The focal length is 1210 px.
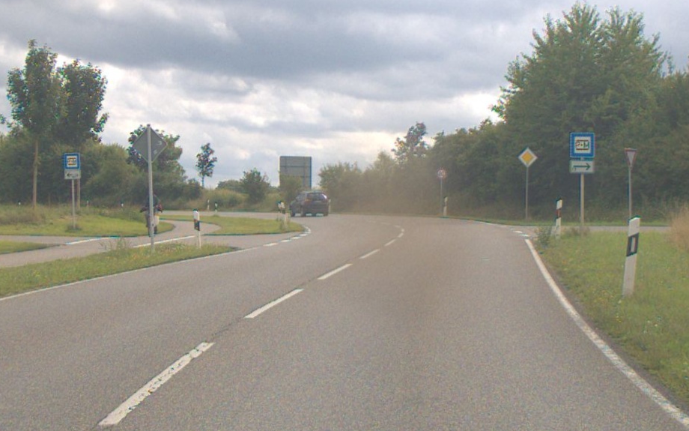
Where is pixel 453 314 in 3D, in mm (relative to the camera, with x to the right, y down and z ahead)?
(1234, 1071, 13972)

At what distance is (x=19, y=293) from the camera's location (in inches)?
641

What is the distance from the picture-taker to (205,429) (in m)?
7.37

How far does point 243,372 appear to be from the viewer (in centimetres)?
957

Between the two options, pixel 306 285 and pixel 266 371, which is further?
pixel 306 285

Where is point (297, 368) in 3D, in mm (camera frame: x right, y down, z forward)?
(-384, 1182, 9865)

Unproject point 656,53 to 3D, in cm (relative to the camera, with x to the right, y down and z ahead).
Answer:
(1442, -715, 5699)

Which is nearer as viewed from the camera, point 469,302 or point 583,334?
point 583,334

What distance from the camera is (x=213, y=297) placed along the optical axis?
15915mm

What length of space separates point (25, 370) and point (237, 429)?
8.97 ft

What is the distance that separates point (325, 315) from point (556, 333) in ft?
8.47

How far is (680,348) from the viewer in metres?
10.8

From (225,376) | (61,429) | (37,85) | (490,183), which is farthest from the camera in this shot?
(490,183)

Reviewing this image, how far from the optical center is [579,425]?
26.0 ft

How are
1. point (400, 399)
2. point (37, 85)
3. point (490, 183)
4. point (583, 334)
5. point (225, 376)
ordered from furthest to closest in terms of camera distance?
point (490, 183) > point (37, 85) > point (583, 334) > point (225, 376) > point (400, 399)

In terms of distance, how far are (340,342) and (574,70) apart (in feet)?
148

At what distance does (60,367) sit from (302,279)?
9.66 metres

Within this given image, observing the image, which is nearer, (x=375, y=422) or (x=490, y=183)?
(x=375, y=422)

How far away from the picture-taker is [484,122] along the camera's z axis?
7725 cm

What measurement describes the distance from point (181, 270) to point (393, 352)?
11.5m

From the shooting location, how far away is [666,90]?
5349 cm

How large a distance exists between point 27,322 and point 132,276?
6.92 metres

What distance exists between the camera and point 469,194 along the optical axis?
240 ft
